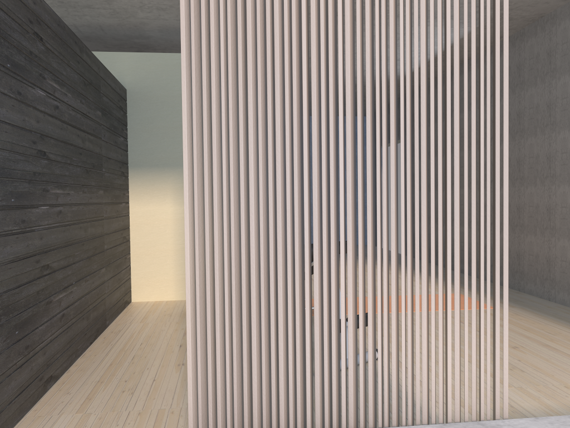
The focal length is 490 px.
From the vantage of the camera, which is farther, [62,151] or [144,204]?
[144,204]

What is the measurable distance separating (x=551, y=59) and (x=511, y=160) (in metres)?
1.12

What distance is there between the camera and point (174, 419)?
232cm

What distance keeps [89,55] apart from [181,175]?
166 centimetres

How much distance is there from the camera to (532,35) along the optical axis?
4.98m

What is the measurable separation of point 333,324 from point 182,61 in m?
0.98

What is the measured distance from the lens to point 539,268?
16.2ft

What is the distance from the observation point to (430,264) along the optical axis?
7.43 m

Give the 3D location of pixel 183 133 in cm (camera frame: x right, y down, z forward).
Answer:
(-32, -26, 157)

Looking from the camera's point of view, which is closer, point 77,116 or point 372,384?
point 372,384

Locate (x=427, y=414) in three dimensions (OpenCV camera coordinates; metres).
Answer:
(0.49, 0.69, 1.69)

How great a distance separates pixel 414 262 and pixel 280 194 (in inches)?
255

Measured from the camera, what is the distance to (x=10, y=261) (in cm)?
227

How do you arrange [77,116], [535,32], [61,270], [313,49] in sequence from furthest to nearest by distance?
[535,32], [77,116], [61,270], [313,49]

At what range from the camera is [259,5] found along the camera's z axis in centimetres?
158

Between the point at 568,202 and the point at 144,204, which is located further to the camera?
the point at 144,204

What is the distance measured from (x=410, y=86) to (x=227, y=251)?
0.83 m

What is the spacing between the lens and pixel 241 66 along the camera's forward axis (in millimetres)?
1580

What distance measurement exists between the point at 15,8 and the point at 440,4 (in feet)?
6.43

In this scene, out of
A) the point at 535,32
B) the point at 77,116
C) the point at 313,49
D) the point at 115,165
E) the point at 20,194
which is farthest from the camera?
the point at 535,32

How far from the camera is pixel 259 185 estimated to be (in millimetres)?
1633

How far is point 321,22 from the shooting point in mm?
1608

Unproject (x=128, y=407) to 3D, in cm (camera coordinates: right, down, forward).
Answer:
(-78, 96, 246)
